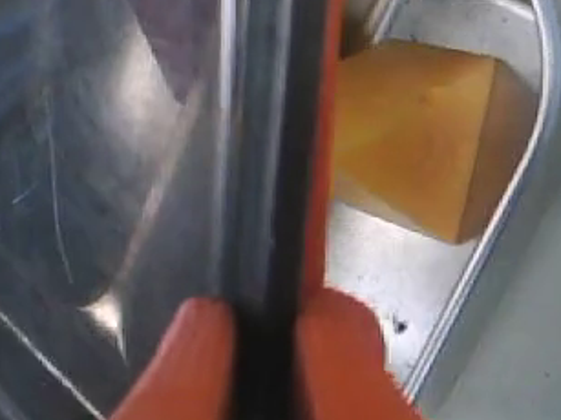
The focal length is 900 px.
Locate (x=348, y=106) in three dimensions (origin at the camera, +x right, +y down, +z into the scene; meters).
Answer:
(0.017, -0.025, 0.221)

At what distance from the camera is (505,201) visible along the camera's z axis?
0.716ft

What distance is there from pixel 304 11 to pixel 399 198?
120 millimetres

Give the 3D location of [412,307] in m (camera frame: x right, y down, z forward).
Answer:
(0.035, 0.026, 0.246)

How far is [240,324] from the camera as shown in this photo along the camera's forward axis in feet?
0.361

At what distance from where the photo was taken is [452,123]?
213 millimetres

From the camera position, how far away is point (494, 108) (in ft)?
0.697

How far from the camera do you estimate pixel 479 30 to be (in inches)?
9.03

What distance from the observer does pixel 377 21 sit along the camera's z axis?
245 millimetres

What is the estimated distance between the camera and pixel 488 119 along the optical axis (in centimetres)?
21.3

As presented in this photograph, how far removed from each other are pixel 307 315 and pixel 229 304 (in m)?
0.011

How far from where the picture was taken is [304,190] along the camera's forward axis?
10.9 centimetres

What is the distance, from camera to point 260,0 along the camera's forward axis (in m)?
0.106

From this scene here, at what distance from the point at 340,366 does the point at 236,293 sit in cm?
1.9

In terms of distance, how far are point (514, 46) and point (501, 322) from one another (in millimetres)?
70

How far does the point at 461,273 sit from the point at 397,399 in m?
0.144

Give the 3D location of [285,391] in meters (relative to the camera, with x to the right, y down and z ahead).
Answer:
(0.001, 0.021, 0.106)

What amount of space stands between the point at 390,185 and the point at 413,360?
5.5cm
